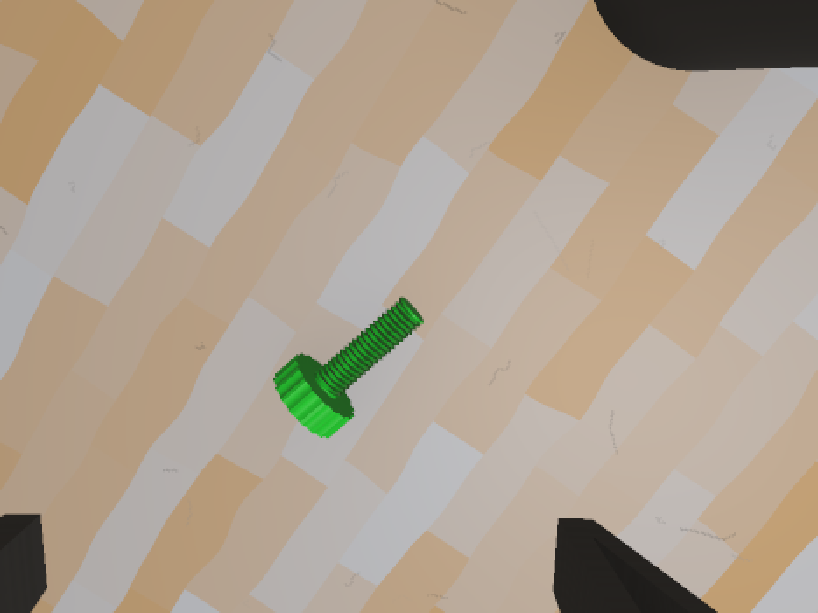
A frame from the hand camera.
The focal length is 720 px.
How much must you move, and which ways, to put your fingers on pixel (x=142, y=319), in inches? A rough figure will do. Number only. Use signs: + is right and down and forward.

[-2, -1, 3]

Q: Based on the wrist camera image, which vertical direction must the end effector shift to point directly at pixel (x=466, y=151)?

up

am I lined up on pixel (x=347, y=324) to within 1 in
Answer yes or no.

Yes

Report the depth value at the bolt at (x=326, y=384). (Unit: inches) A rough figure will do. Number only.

6

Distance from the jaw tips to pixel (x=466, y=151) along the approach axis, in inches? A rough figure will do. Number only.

3

